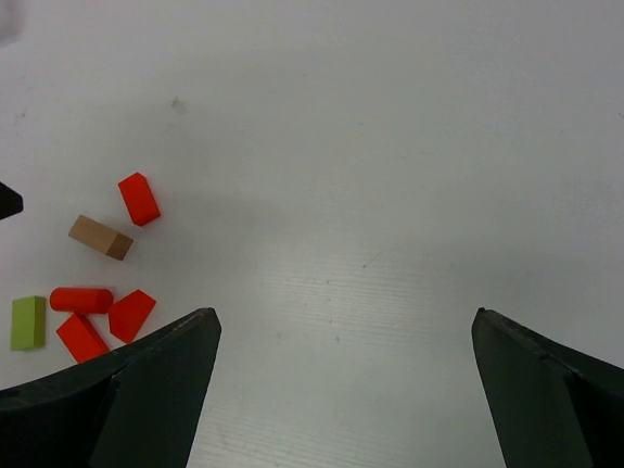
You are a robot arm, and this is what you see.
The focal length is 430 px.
In the real world, the longest dimension of the tan block at 87,230 is about 0.056 m.
Width-wise, the red block at 135,189 comes in at 0.028 m.
Going straight from the red cylinder at 84,301 to the lime-green block at 28,310 covers 0.069 m.
